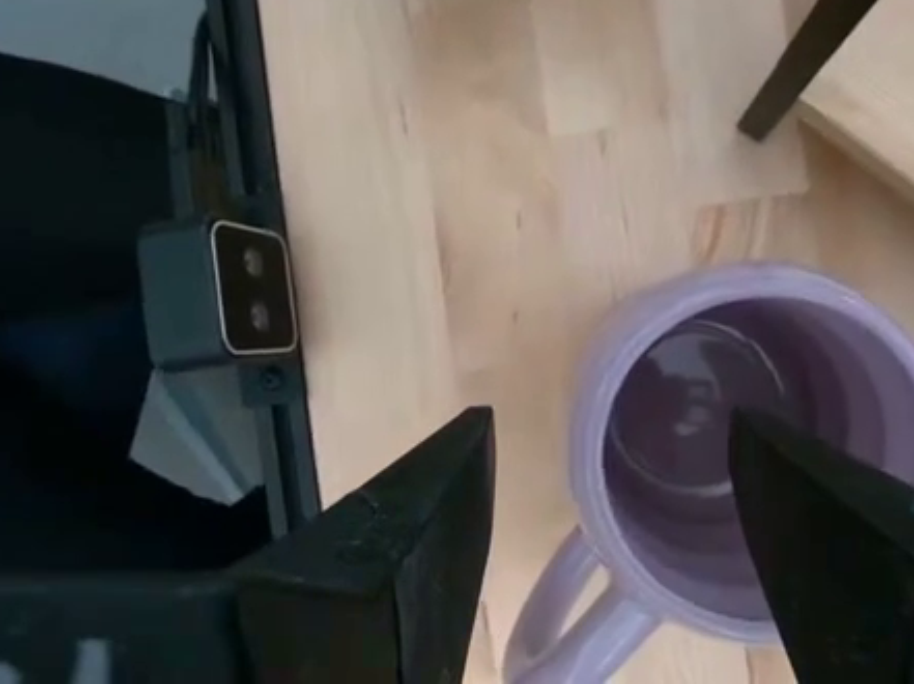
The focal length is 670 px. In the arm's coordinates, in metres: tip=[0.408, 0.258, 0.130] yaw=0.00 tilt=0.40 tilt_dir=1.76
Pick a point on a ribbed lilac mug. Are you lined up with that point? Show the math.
Ribbed lilac mug: pixel (687, 405)
Where the gripper would land: (618, 409)
Error right in the picture ~ 0.026 m
Error up in the picture ~ -0.009 m
Picture right, in the arm's axes = (cos(yaw), sin(yaw)) = (cos(0.00), sin(0.00)) = (1.000, 0.000)
Picture up, in the arm's axes = (-sin(yaw), cos(yaw)) = (0.000, 1.000)
Move = error right * picture right + error up * picture up = 0.026 * (1.000, 0.000) + (-0.009) * (0.000, 1.000) = (0.026, -0.009) m
Goal = tip + move = (0.408, 0.258) + (0.026, -0.009) = (0.434, 0.249) m
Distance to move = sqrt(0.026**2 + (-0.009)**2) = 0.028 m
Lined up (within 0.02 m)? 0.028 >= 0.02, so no
